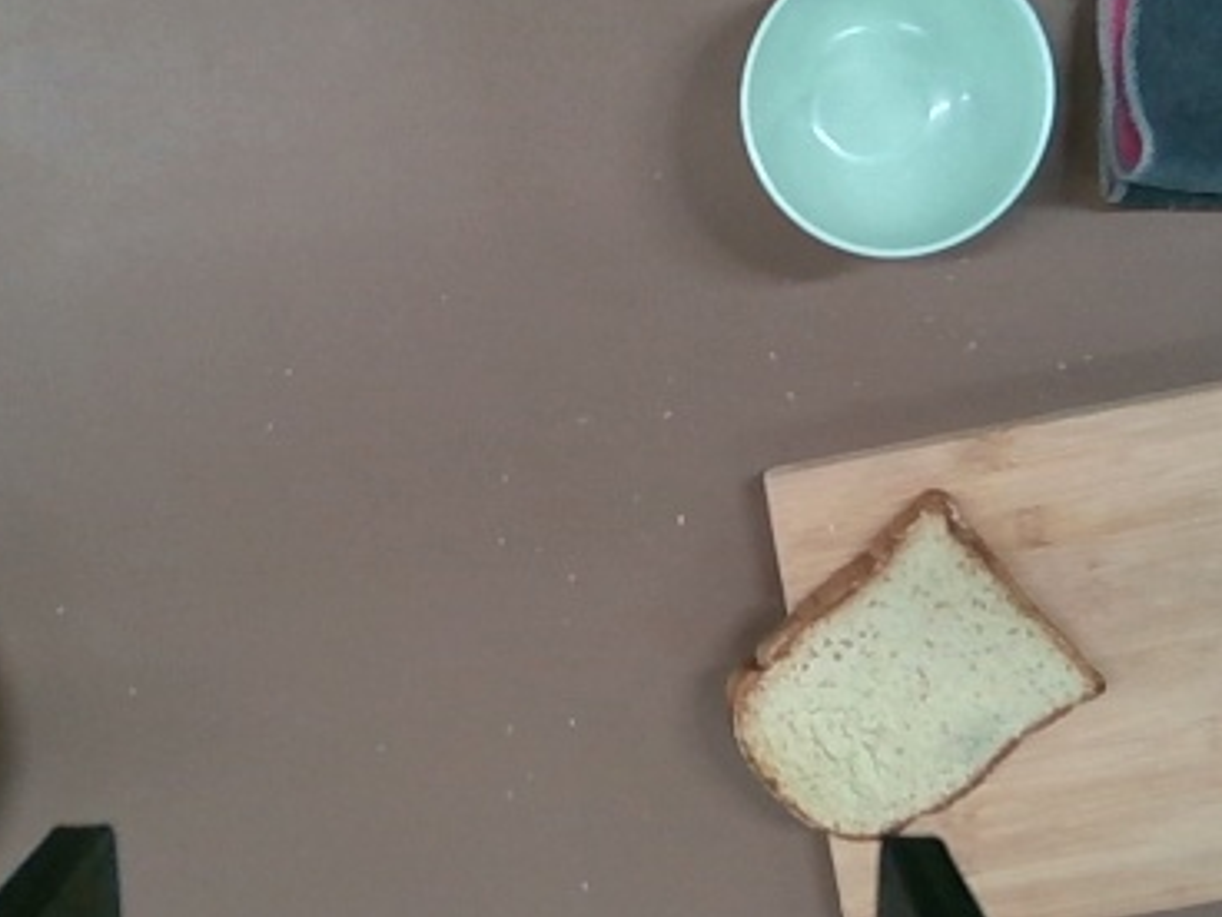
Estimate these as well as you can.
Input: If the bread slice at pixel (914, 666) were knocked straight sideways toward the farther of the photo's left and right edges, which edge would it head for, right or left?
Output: left
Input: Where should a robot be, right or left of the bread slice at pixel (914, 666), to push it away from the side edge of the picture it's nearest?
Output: right
